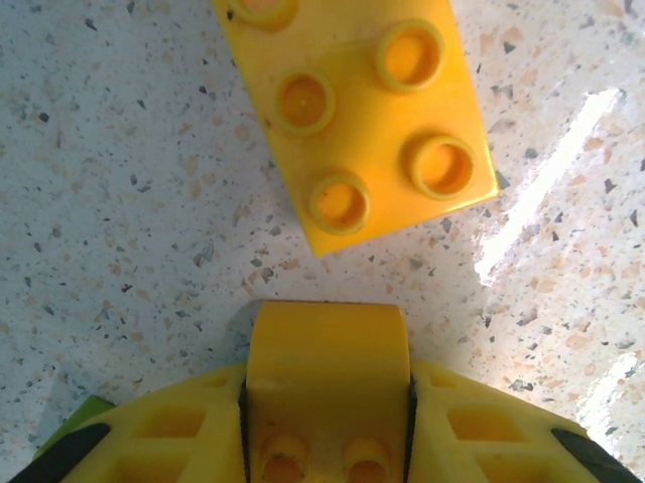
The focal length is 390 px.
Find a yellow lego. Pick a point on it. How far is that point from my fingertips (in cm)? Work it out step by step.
Where the fingertips would meet: pixel (327, 384), depth: about 9.3 cm
Yellow lego: pixel (359, 85), depth: about 5.7 cm
Forward = object depth - fingertip depth = 5.7 - 9.3 = -3.6 cm
Right of the fingertips: about 0.4 cm
Down from the fingertips: about -5.7 cm
Total distance = sqrt(forward^2 + right^2 + down^2) = sqrt((-3.6)^2 + 0.4^2 + (-5.7)^2) = 6.8 cm
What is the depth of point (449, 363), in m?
0.090
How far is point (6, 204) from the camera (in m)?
0.088
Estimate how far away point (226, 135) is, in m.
0.080
